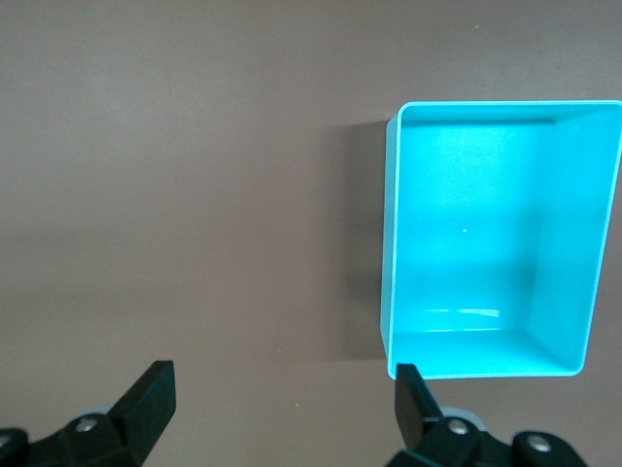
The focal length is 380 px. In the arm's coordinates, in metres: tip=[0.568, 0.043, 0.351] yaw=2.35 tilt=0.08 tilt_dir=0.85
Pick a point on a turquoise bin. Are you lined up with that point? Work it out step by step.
Turquoise bin: at (500, 187)
Going straight down, the gripper lands at: (301, 226)
Offset right in the image ≈ 0.268 m
Offset up in the image ≈ 0.051 m
Image right, in the arm's axes = (cos(yaw), sin(yaw)) = (cos(2.35), sin(2.35)) = (-0.703, 0.711)
Image up, in the arm's axes = (-sin(yaw), cos(yaw)) = (-0.711, -0.703)
Move = offset right × image right + offset up × image up = 0.268 × (-0.703, 0.711) + 0.051 × (-0.711, -0.703) = (-0.225, 0.155) m
Goal = tip + move = (0.568, 0.043) + (-0.225, 0.155) = (0.343, 0.198) m
Distance to move = √((-0.225)² + 0.155²) = 0.273 m
Lined up (within 0.02 m)? 0.273 ≥ 0.02, so no
